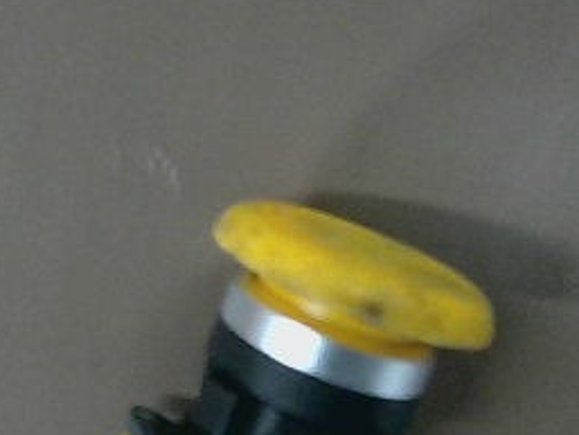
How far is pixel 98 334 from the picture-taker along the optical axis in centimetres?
16.1

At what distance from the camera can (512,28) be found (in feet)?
0.528

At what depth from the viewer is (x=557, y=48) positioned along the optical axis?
0.162 metres

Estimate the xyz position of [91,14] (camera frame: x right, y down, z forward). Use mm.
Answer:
(-30, -30, 153)

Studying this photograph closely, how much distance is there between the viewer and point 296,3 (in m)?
0.157

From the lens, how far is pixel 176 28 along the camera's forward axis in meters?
0.155

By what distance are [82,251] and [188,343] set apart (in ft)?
0.072

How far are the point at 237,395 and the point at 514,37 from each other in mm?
69

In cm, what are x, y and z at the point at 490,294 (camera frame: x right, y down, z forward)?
(3.0, 1.2, 16.7)

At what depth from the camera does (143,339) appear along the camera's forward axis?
16.2 centimetres

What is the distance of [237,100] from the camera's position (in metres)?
0.158

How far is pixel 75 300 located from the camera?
0.160 metres

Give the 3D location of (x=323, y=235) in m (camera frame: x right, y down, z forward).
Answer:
(0.004, 0.002, 0.137)

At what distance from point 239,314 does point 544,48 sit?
6.3 centimetres

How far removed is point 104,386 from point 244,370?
1.39 inches

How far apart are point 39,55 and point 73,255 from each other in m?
0.031

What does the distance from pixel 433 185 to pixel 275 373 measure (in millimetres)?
45

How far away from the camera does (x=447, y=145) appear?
163 mm
